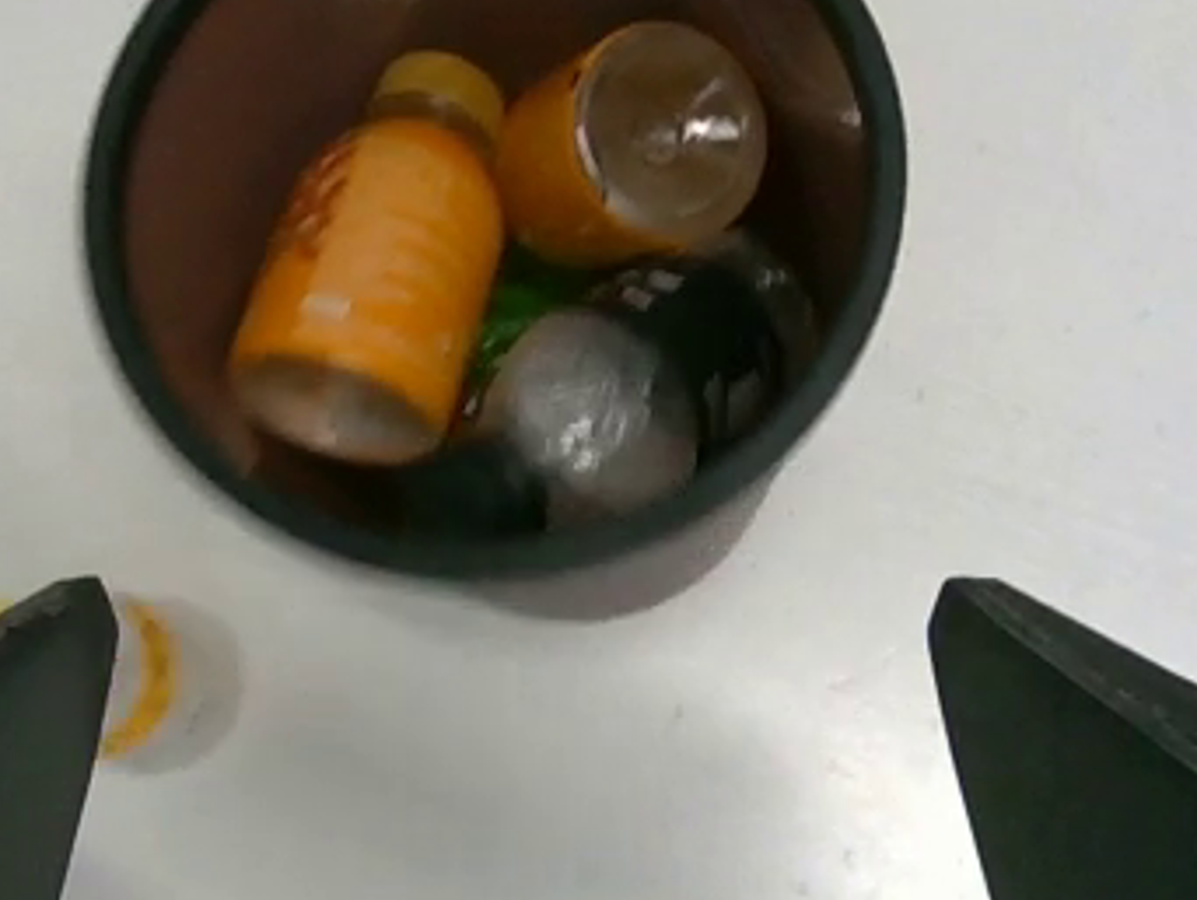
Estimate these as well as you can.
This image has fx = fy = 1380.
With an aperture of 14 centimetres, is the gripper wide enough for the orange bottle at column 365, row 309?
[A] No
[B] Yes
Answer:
[B]
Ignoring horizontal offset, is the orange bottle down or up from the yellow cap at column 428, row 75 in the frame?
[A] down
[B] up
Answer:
[A]
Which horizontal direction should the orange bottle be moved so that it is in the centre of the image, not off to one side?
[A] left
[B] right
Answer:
[B]
